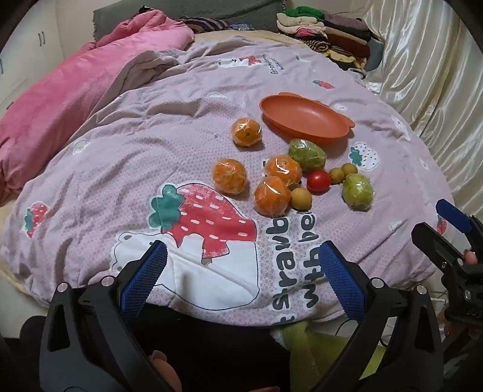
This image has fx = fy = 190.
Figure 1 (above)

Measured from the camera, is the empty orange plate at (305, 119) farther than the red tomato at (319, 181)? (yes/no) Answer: Yes.
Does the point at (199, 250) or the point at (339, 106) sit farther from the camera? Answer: The point at (339, 106).
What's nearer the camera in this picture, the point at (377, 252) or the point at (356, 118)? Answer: The point at (377, 252).
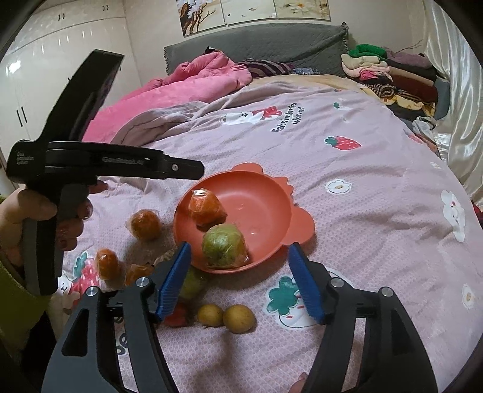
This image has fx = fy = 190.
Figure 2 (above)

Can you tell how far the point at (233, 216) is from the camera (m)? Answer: 0.222 m.
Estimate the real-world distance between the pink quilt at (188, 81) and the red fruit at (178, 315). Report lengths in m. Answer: 0.775 m.
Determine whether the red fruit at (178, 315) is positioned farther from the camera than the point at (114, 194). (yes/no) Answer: No.
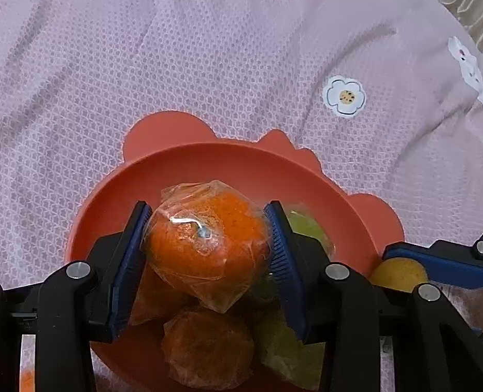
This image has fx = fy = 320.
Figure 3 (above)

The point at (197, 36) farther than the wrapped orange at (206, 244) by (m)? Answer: 0.102 m.
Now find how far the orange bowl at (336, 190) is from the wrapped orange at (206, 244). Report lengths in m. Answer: 0.091 m.
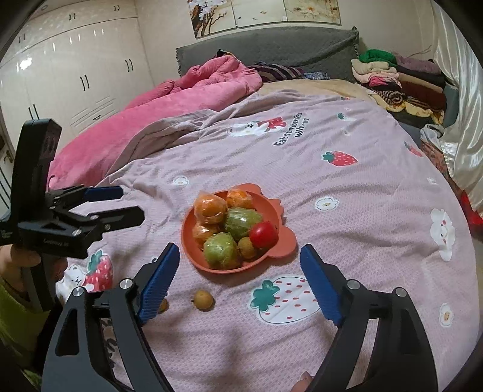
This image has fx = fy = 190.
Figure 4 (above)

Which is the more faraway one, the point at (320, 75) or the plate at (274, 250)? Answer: The point at (320, 75).
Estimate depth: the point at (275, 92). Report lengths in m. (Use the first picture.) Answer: 0.350 m.
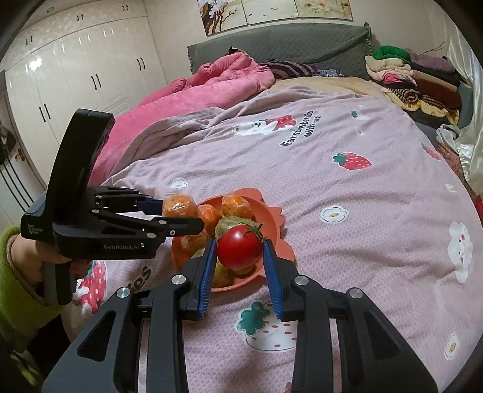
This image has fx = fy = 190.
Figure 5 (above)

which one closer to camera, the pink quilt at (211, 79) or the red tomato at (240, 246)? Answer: The red tomato.
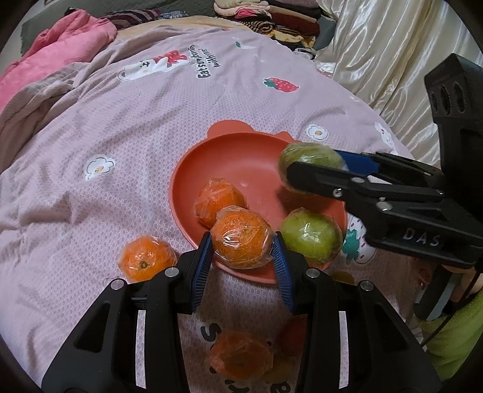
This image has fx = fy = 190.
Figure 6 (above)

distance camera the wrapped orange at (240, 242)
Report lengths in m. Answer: 0.101 m.
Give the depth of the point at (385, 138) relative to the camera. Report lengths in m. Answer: 0.295 m.
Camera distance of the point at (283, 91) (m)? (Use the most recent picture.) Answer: 0.288 m.
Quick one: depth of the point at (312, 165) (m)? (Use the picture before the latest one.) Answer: 0.299 m.
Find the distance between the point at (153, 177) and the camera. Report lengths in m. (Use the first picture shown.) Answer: 0.206 m.
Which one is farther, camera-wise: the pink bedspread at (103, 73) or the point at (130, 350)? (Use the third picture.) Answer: The pink bedspread at (103, 73).
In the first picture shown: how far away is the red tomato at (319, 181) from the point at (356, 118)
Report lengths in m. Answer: 0.231 m.
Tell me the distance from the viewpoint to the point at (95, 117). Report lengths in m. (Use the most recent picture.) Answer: 0.173 m.
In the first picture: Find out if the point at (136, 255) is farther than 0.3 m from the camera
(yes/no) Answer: No.
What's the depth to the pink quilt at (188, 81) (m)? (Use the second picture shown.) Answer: 0.625 m.
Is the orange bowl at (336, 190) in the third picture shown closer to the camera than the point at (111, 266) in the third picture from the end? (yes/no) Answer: Yes.
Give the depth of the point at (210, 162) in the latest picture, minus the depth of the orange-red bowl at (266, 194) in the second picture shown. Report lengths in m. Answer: -0.055 m.
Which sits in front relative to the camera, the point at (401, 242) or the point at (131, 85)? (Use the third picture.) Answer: The point at (401, 242).
